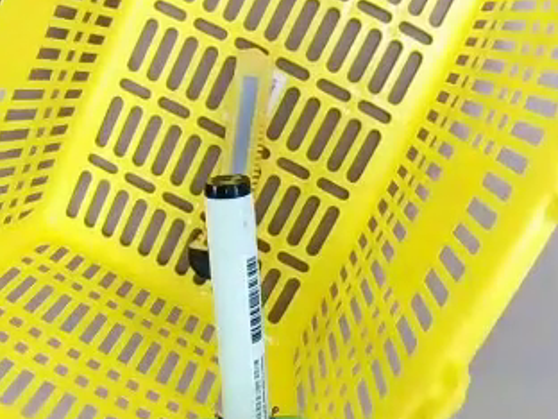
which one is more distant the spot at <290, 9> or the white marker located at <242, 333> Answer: the spot at <290, 9>
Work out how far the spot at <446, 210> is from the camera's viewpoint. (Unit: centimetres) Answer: 28.3 cm
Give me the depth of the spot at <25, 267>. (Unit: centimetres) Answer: 36.7 cm
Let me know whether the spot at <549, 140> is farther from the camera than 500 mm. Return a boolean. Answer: false
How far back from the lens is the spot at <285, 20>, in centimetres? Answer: 38.0 cm
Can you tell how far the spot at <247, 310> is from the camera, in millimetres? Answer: 126 mm
